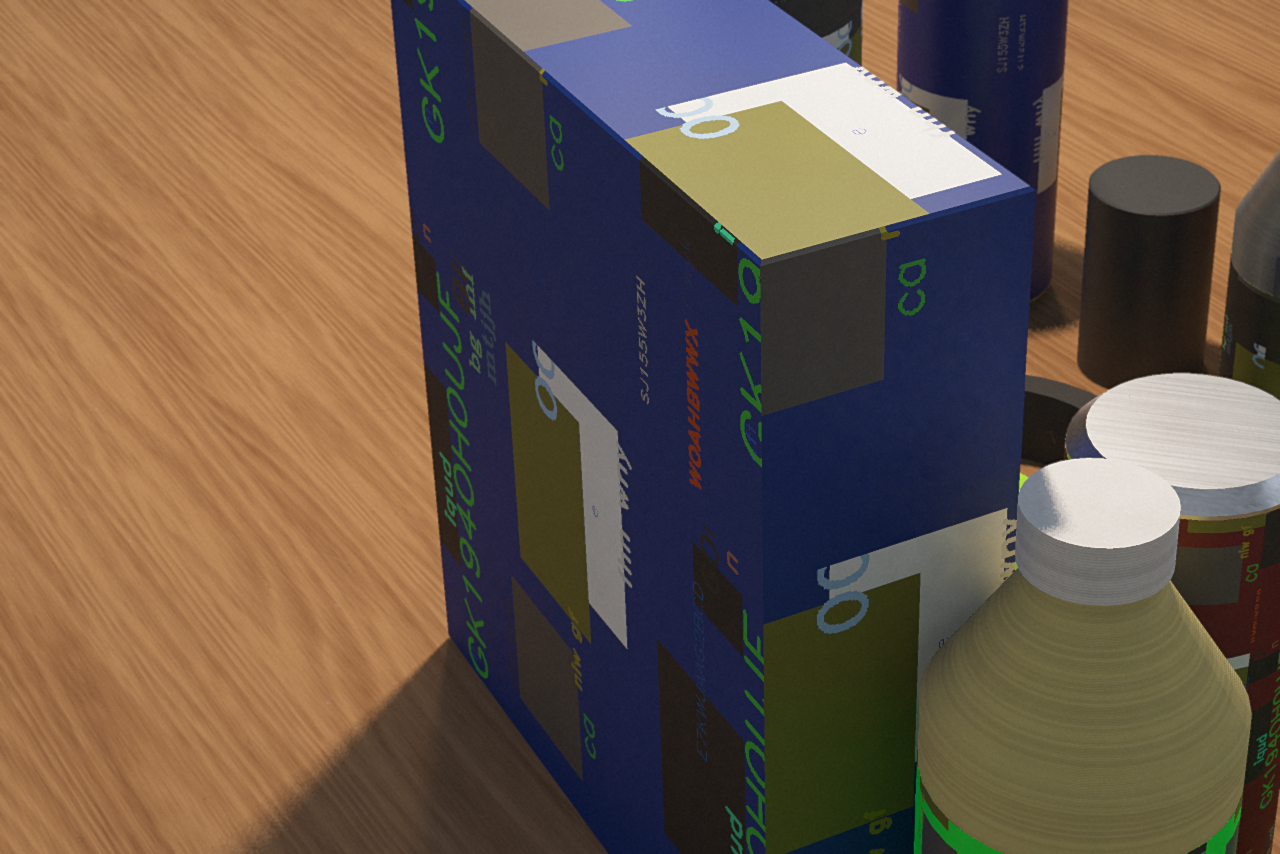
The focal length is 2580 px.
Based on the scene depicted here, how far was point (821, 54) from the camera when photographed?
0.535m

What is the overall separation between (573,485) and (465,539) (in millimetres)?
94

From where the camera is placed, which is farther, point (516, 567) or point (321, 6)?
point (321, 6)

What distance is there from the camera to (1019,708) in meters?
0.485

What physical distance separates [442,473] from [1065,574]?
238 mm

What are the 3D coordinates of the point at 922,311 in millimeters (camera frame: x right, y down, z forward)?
(53, -22, 484)

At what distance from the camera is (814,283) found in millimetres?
469

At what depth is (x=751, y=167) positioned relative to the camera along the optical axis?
1.616 feet

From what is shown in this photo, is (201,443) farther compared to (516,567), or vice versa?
(201,443)

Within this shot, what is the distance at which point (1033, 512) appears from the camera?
1.573 ft

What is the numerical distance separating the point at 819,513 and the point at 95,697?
27.3cm

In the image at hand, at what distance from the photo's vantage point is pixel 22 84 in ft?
3.372

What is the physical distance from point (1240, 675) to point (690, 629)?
11.7 cm

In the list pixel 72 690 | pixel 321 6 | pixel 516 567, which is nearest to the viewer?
pixel 516 567

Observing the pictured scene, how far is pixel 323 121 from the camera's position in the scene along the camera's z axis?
3.247 ft

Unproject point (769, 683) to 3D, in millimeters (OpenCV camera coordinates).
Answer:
(26, 51, 513)

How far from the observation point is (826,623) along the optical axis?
0.512 metres

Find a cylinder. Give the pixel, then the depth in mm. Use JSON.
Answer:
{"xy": [1147, 268], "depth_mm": 780}
